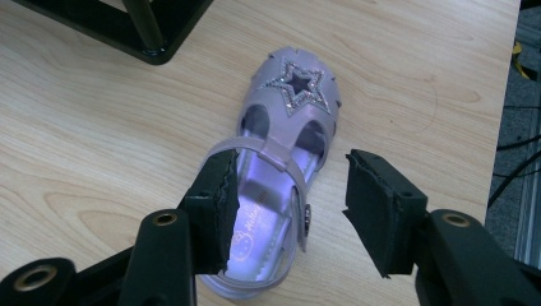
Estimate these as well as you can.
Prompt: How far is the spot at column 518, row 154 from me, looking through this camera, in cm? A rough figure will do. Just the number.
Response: 103

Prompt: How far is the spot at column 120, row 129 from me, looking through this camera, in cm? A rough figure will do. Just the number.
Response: 21

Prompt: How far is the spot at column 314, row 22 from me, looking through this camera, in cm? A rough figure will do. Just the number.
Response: 25

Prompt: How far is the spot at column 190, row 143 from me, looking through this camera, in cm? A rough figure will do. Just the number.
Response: 21

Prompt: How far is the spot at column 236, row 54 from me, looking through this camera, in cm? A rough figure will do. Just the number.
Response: 24

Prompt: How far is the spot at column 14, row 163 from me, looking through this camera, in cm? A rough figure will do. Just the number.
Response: 20

